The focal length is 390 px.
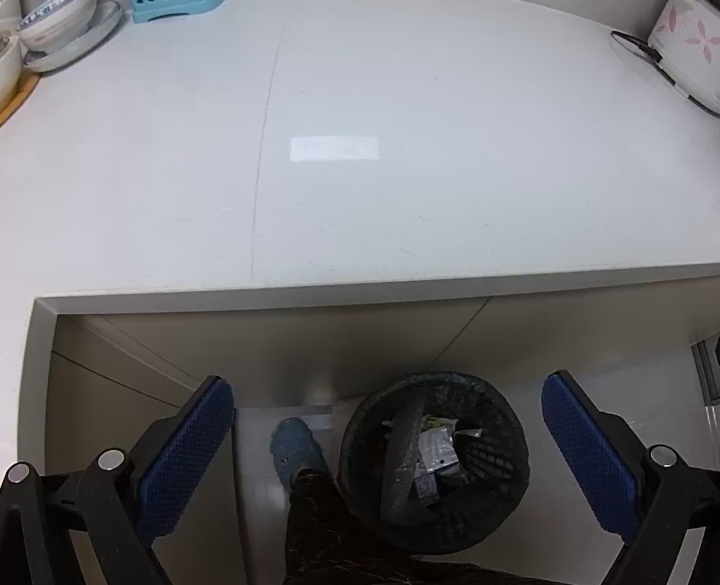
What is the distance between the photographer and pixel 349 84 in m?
0.349

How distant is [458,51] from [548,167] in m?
0.202

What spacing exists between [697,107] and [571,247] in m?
0.552

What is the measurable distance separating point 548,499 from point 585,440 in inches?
43.79

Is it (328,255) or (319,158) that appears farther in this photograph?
(319,158)

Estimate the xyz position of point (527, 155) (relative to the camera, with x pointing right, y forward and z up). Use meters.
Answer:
(0.155, 0.319, 0.128)

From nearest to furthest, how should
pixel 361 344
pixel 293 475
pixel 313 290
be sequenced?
pixel 313 290
pixel 361 344
pixel 293 475

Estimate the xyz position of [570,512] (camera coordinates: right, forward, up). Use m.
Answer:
(0.607, 0.883, -0.667)

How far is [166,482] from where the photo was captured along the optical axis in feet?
0.237

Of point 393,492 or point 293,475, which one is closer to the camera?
point 393,492

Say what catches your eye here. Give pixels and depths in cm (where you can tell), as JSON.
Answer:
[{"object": "rice cooker", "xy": [715, 46]}, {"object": "white countertop", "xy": [390, 134], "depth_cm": 31.9}, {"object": "black mesh trash bin", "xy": [435, 463]}]

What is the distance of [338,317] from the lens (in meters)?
0.360

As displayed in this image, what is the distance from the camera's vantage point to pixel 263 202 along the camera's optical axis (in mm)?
282

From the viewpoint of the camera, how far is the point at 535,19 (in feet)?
1.551

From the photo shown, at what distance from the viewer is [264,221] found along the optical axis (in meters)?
0.276

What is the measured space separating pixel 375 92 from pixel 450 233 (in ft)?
0.572

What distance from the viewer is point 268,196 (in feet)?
0.935

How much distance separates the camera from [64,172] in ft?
0.966
